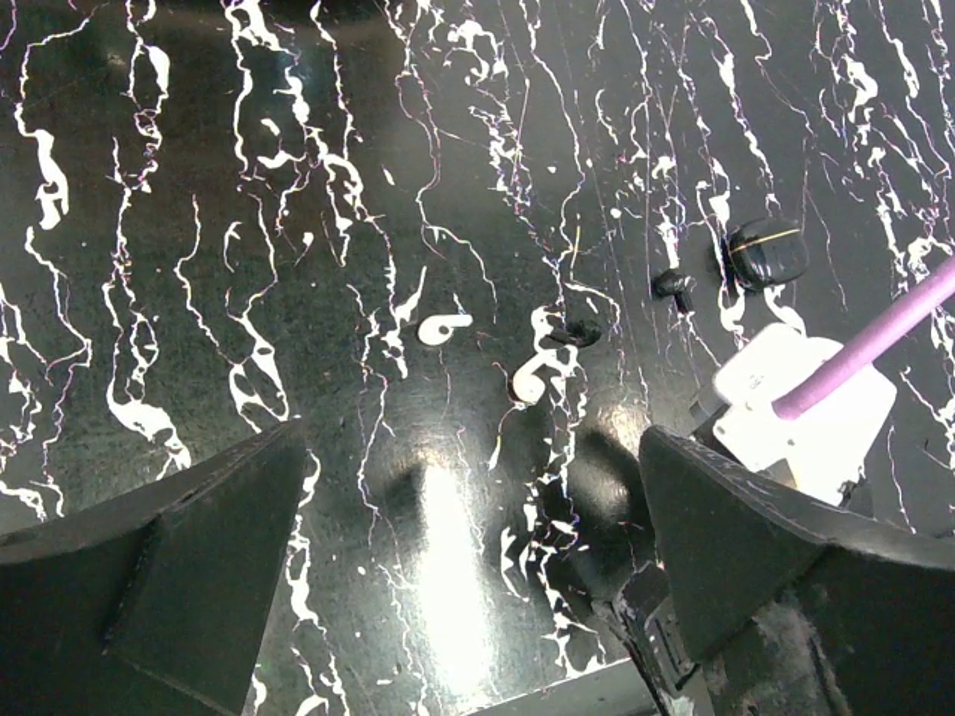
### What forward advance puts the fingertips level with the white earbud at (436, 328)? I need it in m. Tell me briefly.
Approximately 0.136 m.

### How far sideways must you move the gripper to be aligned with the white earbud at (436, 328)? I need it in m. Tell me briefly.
Maybe 0.022 m left.

